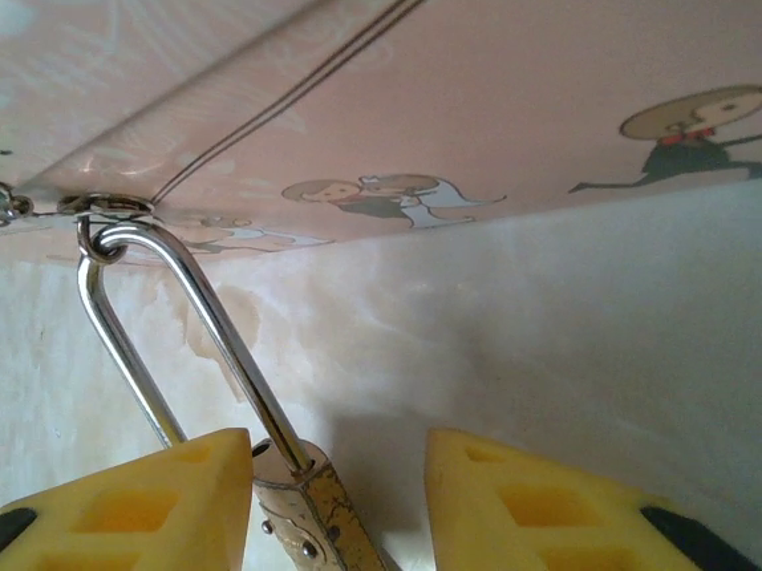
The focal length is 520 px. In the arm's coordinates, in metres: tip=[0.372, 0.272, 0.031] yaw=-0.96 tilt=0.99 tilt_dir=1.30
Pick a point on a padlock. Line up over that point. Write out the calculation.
Padlock: at (308, 525)
Spot straight below the gripper: (404, 447)
Gap right in the image ≈ -0.006 m
Gap up in the image ≈ -0.013 m
Image right, in the arm's axes = (cos(yaw), sin(yaw)) = (cos(-0.96), sin(-0.96)) = (0.574, -0.819)
Image up, in the arm's axes = (-sin(yaw), cos(yaw)) = (0.819, 0.574)
Move = gap right × image right + gap up × image up = -0.006 × (0.574, -0.819) + (-0.013) × (0.819, 0.574) = (-0.014, -0.003) m
Target = tip + move = (0.372, 0.272) + (-0.014, -0.003) = (0.358, 0.269) m
Length of the move = √((-0.014)² + (-0.003)²) = 0.014 m
Lined up already (within 0.02 m)? 0.014 < 0.02, so yes
